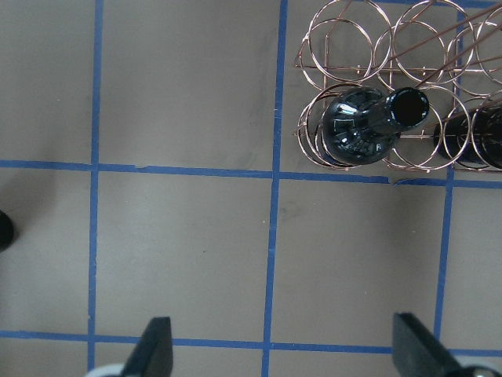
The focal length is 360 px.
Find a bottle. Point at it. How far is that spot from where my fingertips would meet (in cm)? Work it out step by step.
Where the fingertips would meet: at (280, 322), depth ≈ 16.0 cm
Bottle: at (363, 122), depth ≈ 29.4 cm
Forward = object depth - fingertip depth = 29.4 - 16.0 = 13.4 cm
Right of the fingertips ≈ 7.7 cm
Down from the fingertips ≈ -11.2 cm
Total distance = sqrt(forward^2 + right^2 + down^2) = sqrt(13.4^2 + 7.7^2 + (-11.2)^2) = 19.1 cm
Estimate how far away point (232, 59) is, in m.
0.481
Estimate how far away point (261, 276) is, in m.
0.502
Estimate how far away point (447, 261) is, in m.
0.502
